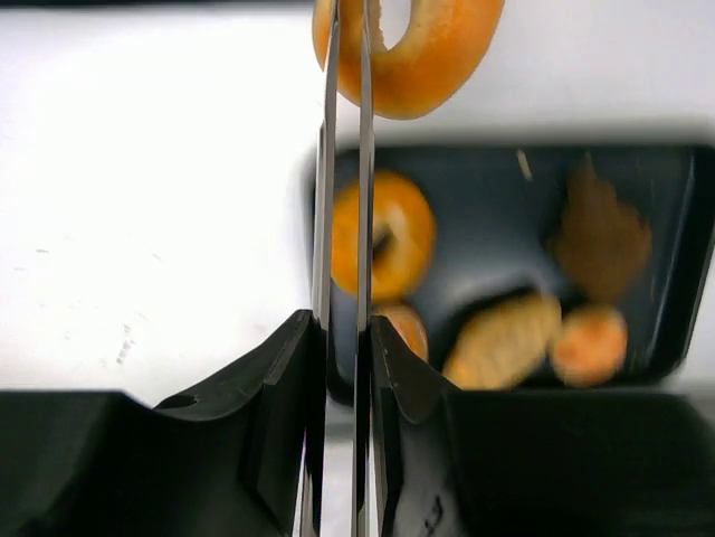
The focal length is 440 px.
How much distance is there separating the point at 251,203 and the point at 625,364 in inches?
15.05

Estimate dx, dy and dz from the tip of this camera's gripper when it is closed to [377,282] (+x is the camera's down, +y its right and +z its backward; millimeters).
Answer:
(-9, 21, -197)

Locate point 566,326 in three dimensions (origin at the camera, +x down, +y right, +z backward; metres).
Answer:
(0.046, 0.181, -0.377)

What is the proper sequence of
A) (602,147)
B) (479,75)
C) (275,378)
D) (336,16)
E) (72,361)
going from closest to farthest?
(275,378), (336,16), (479,75), (602,147), (72,361)

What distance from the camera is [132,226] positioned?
35.4 centimetres

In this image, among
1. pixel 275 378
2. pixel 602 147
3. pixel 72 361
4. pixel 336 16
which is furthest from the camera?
pixel 72 361

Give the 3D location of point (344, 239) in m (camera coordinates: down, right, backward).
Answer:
(-0.024, -0.010, -0.326)

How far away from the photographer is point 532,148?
0.351 metres

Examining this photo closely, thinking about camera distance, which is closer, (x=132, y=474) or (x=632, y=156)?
(x=132, y=474)

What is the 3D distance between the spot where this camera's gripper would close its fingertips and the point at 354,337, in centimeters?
25.2

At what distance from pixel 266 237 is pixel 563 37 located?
0.902ft

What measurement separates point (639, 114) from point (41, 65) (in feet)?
1.486

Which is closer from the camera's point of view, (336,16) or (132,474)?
(132,474)

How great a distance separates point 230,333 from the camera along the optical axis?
1.285 feet

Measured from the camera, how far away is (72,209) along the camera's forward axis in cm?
34.6

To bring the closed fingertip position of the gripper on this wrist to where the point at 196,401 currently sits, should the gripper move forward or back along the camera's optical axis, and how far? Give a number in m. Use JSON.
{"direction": "back", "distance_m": 0.076}

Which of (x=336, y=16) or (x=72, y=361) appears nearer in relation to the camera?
(x=336, y=16)

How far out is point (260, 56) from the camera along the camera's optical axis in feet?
1.041

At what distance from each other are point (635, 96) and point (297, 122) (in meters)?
0.266

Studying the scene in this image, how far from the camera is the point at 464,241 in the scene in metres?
0.373

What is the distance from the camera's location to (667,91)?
0.342 metres

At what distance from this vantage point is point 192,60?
31.5 cm

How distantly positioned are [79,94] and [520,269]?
37.5cm

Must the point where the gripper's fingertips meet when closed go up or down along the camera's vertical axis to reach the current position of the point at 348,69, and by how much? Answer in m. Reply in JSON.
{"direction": "up", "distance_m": 0.098}

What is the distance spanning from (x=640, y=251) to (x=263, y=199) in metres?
0.305

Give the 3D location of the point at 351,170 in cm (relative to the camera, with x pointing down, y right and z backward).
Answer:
(-8.0, -0.5, -34.3)

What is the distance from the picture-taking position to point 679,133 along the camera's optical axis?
0.354 metres
